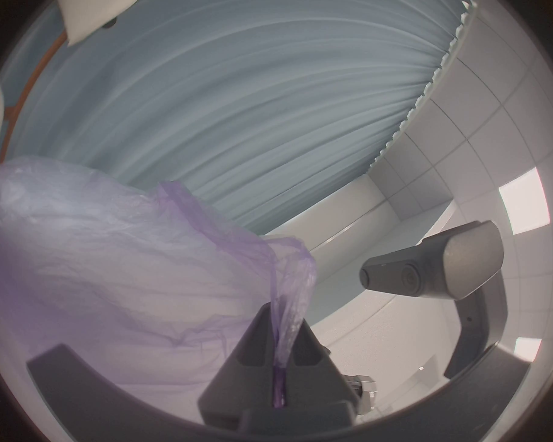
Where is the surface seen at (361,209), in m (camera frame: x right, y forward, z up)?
(1.339, 2.307, 0.182)

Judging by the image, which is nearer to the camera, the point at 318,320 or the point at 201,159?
the point at 201,159

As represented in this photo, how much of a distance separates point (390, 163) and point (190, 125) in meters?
2.42

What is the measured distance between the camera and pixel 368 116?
92.5 cm

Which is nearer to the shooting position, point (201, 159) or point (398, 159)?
point (201, 159)

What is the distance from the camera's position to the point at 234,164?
0.76 meters

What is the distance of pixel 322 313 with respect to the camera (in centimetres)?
117.6

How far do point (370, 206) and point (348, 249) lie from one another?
2.616 feet

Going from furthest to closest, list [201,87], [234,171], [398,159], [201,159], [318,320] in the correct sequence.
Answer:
[398,159] → [318,320] → [234,171] → [201,159] → [201,87]

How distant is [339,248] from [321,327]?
1.37 meters

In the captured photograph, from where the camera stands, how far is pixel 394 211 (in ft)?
7.44

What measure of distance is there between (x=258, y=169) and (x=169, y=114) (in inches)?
22.03

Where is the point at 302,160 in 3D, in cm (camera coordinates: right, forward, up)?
(18.6, 105.8, 42.8)

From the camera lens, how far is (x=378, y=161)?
204.7 cm

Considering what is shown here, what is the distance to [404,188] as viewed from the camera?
1.85 meters

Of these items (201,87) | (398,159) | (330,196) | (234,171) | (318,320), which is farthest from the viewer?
(330,196)

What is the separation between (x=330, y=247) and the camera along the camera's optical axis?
2.24 m

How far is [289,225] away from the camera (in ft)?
7.56

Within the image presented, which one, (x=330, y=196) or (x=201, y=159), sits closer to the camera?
(x=201, y=159)

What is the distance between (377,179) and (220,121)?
256.1 cm

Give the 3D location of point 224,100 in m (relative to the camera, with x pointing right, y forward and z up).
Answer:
(-0.178, 0.447, 0.421)

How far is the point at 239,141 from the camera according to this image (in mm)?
631

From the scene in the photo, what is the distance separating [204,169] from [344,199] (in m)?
2.17
